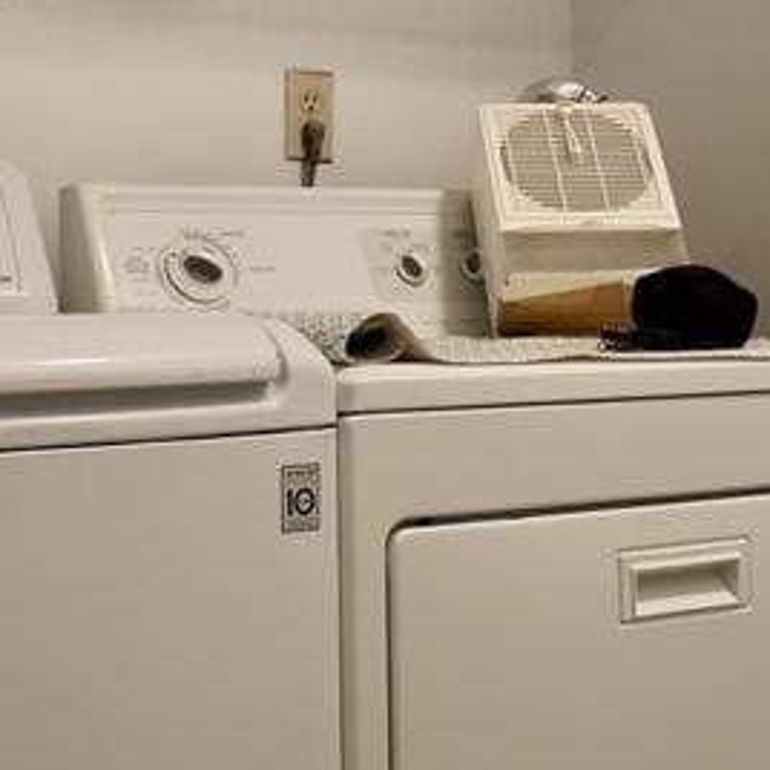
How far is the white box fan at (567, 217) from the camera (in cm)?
177.9
